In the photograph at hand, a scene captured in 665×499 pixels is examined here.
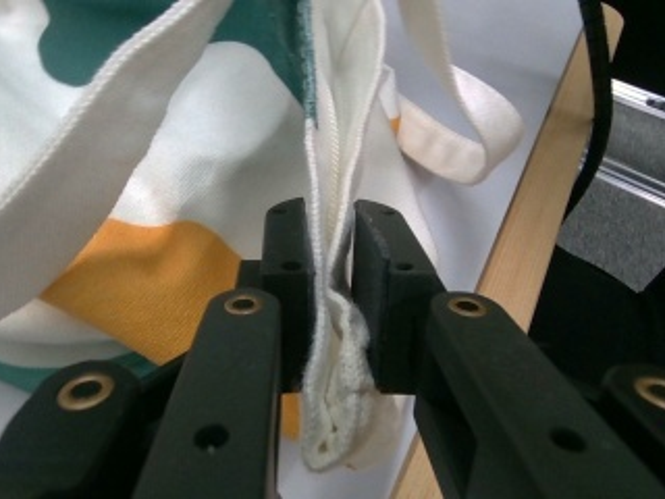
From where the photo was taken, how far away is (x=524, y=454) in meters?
0.05

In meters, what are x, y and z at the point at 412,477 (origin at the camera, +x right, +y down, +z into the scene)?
(0.030, 0.086, 0.173)

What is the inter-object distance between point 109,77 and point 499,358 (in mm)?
78

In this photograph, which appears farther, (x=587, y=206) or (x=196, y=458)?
(x=587, y=206)

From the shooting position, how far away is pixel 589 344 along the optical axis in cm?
31.7

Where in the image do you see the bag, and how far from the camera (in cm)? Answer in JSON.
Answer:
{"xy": [331, 281], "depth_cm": 9.6}

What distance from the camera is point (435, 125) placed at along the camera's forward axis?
0.24 metres

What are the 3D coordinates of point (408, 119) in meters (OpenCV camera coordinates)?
(0.039, -0.068, 0.241)

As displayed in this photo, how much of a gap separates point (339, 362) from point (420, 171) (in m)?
0.18

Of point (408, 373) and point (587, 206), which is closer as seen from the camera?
point (408, 373)

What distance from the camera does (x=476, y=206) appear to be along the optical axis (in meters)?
0.25

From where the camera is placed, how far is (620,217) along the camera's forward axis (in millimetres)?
1199

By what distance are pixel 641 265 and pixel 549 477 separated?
4.230ft

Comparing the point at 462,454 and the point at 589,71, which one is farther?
the point at 589,71

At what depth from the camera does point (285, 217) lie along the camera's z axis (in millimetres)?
103

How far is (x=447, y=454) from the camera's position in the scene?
7.1 centimetres

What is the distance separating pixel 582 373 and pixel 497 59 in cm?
21.7

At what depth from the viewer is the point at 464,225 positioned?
9.35 inches
